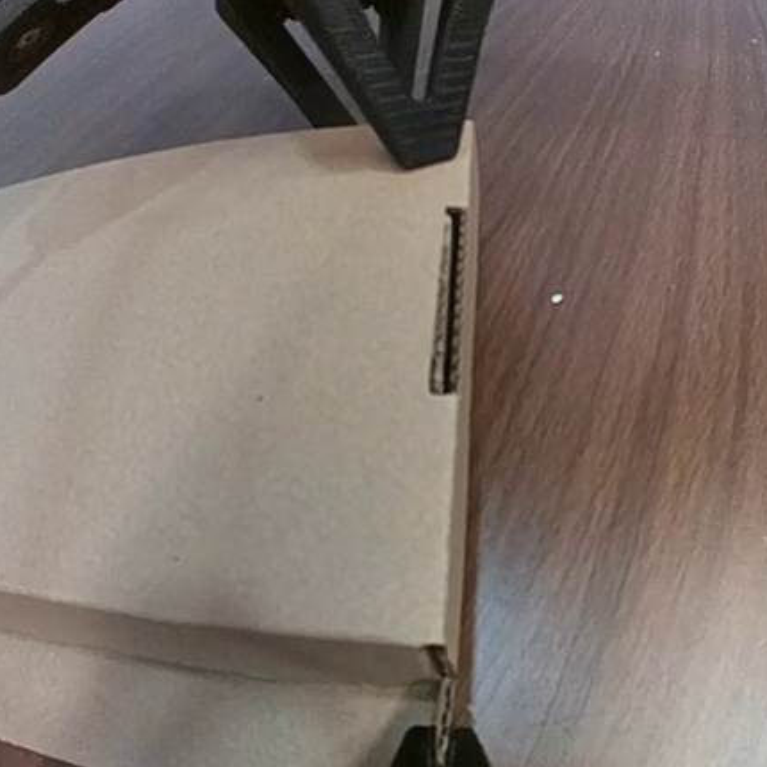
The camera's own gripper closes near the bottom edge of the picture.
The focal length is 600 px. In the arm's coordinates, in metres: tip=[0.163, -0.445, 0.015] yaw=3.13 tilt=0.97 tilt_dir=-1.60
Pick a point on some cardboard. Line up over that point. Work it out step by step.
Cardboard: pixel (152, 432)
Where the gripper would land: (439, 754)
Error right in the image ≈ -0.050 m
Error up in the image ≈ 0.046 m
Image right, in the arm's axes = (cos(yaw), sin(yaw)) = (cos(3.13), sin(3.13)) = (-1.000, 0.012)
Image up, in the arm's axes = (-sin(yaw), cos(yaw)) = (-0.012, -1.000)
Move = error right × image right + error up × image up = -0.050 × (-1.000, 0.012) + 0.046 × (-0.012, -1.000) = (0.049, -0.047) m
New position = tip + move = (0.163, -0.445) + (0.049, -0.047) = (0.212, -0.492) m
Distance to move = √(0.049² + (-0.047)²) = 0.068 m
Lined up before moving (within 0.02 m)? 0.068 ≥ 0.02, so no
